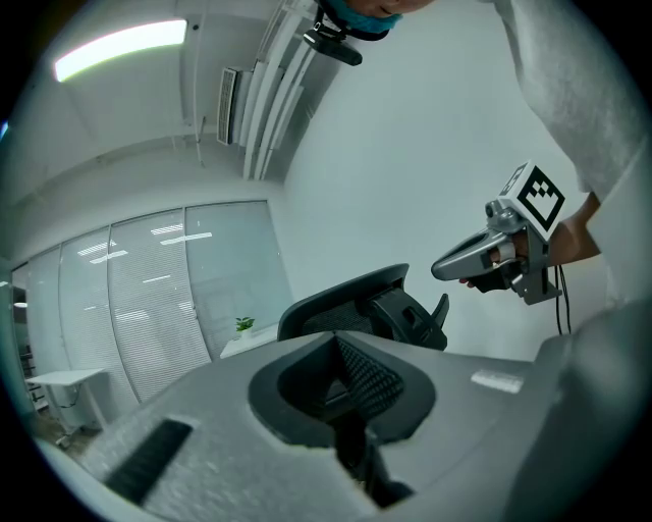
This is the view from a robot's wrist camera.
| pixel x=411, y=158 depth (from camera) | 0.635 metres |
| distance camera to pixel x=299, y=240 | 1.704 metres |
| closer to camera (pixel x=402, y=133 vs pixel x=335, y=188) | pixel x=402, y=133 |
| which farther pixel x=386, y=202 or pixel x=414, y=353 | pixel x=386, y=202 |
